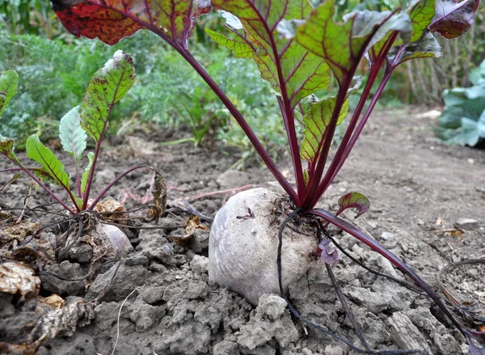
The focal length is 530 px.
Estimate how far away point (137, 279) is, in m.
0.483
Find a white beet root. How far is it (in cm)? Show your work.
Pixel: (255, 247)
Endpoints: (229, 198), (279, 293)
Size in pixels = √((279 - 229)² + (293 - 198)²) = 107 px
True size ≈ 9.3 cm
Depth = focal length × true size / size in pixels = 530 × 9.3 / 107 = 46.1 cm
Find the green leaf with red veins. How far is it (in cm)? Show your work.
Pixel: (106, 93)
Endpoints: (86, 132), (126, 54)
Size in pixels = √((126 - 86)² + (132 - 54)²) = 88 px
True size ≈ 8.6 cm
Depth = focal length × true size / size in pixels = 530 × 8.6 / 88 = 51.8 cm
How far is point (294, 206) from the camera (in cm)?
48.9
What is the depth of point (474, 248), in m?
0.621
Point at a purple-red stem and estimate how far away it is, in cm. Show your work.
Pixel: (387, 255)
Endpoints: (316, 209), (465, 331)
Size in pixels = √((465 - 316)² + (331 - 209)²) = 193 px
True size ≈ 16.1 cm
Depth = focal length × true size / size in pixels = 530 × 16.1 / 193 = 44.2 cm
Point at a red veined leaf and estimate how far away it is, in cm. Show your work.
Pixel: (354, 203)
Endpoints: (339, 203), (369, 203)
Size in pixels = 369 - 339 = 30 px
True size ≈ 2.7 cm
Depth = focal length × true size / size in pixels = 530 × 2.7 / 30 = 47.7 cm
